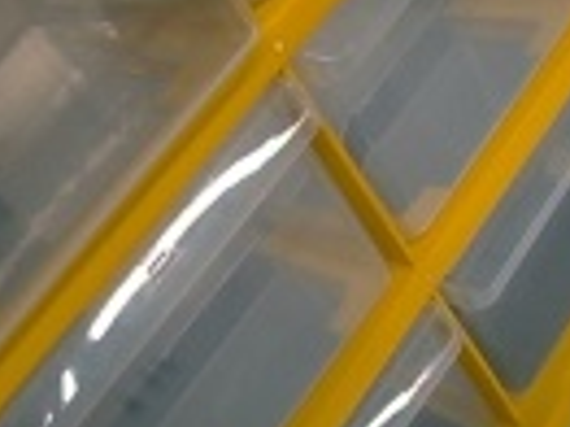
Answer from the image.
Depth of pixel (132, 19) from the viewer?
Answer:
204 mm
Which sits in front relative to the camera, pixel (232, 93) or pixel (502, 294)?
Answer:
pixel (232, 93)
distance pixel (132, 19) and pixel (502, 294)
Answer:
181 mm
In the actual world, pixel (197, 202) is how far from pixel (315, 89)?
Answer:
44 mm
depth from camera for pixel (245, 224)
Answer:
246 mm
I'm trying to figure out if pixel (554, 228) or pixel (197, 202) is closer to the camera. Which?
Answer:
pixel (197, 202)
